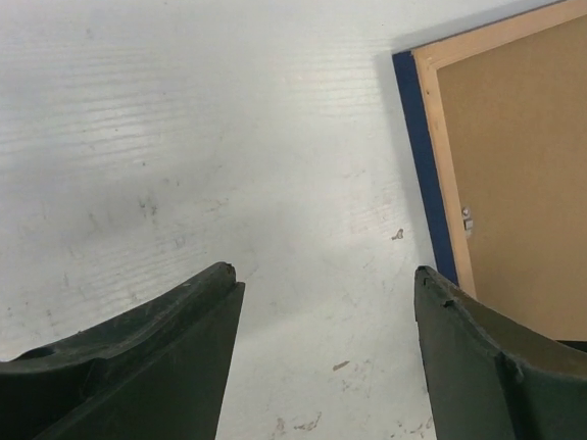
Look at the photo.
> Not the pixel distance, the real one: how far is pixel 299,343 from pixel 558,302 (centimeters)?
Roughly 26.8 cm.
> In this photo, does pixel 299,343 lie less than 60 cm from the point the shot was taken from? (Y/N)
Y.
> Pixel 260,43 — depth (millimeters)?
It's 223 mm away.
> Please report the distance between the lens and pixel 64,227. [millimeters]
It's roughly 198 mm from the lens.
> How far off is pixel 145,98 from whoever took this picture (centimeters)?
Looks like 20.3 cm.
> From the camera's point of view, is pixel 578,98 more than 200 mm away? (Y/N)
Y.
